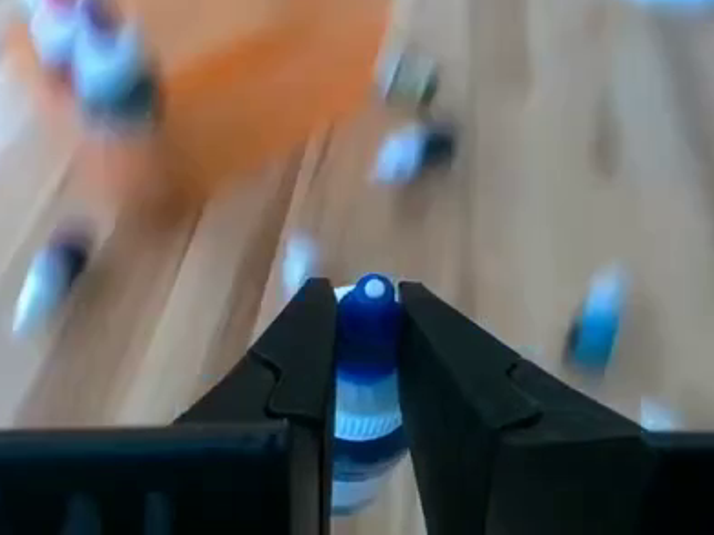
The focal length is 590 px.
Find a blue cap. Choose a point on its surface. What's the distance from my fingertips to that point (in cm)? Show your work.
Where the fingertips would meet: pixel (378, 315), depth ≈ 11.0 cm
Blue cap: pixel (369, 309), depth ≈ 9.9 cm
Ahead = object depth - fingertip depth = 9.9 - 11.0 = -1.1 cm
Right of the fingertips ≈ -0.2 cm
Down from the fingertips ≈ -0.3 cm
Total distance = √(ahead² + right² + down²) = √((-1.1)² + (-0.2)² + (-0.3)²) = 1.2 cm
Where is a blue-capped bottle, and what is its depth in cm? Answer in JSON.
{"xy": [369, 450], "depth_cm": 11.2}
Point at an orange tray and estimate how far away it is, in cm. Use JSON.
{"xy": [260, 13], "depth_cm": 44.3}
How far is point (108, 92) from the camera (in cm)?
25.4
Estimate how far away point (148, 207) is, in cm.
32.3
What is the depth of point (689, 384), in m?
0.254
